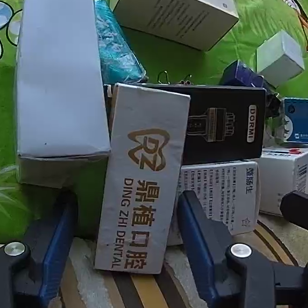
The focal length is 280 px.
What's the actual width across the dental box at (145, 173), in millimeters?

29 mm

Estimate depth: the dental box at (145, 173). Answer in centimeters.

10.7 cm

